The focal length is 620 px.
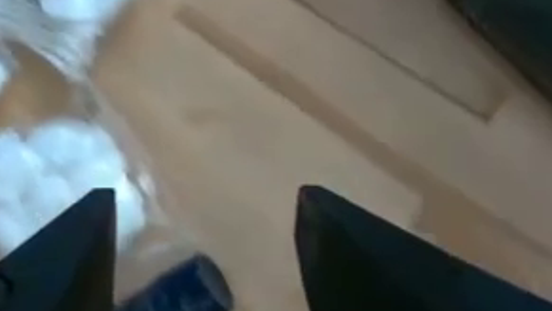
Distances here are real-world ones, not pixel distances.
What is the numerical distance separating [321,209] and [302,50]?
0.730ft

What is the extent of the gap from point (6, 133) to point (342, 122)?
0.165 m

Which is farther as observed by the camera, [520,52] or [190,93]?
[190,93]

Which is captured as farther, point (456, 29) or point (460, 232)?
point (456, 29)

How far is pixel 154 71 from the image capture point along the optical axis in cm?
31.7

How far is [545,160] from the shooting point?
28.9 cm

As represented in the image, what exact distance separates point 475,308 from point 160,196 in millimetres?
243

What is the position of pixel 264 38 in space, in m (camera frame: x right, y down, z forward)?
(-0.006, -0.059, 0.315)

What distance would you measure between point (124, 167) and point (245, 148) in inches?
2.34

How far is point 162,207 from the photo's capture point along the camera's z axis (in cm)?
29.9

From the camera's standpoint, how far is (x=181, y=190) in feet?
0.986

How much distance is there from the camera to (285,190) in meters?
0.296

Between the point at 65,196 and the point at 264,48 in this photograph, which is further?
the point at 264,48

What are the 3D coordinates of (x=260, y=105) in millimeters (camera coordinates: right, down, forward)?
(-8, -25, 307)

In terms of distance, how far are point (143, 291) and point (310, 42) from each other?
144 millimetres

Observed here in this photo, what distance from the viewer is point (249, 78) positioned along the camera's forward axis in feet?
1.019

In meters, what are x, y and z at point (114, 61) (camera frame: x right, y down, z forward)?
(-0.086, -0.050, 0.320)

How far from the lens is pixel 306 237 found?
0.104 meters

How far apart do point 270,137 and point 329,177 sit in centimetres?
3.3

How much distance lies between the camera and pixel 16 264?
0.235ft

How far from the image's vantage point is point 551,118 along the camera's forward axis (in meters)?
0.293
